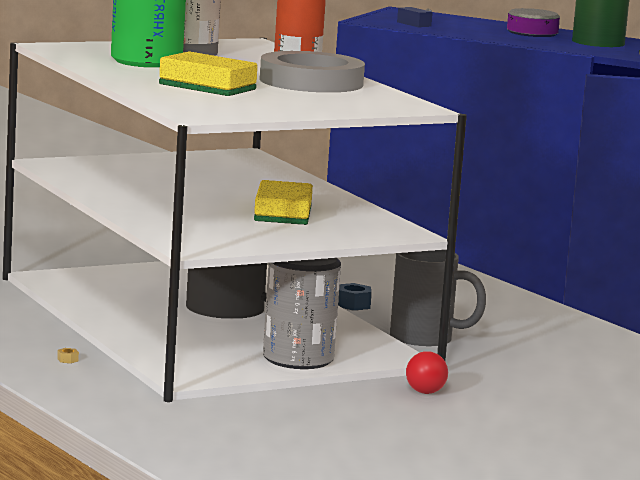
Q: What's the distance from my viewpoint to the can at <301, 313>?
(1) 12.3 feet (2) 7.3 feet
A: 2
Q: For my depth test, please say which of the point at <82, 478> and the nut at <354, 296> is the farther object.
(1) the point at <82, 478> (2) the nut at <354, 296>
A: 1
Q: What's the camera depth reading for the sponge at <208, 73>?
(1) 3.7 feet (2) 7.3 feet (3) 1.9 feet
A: 2
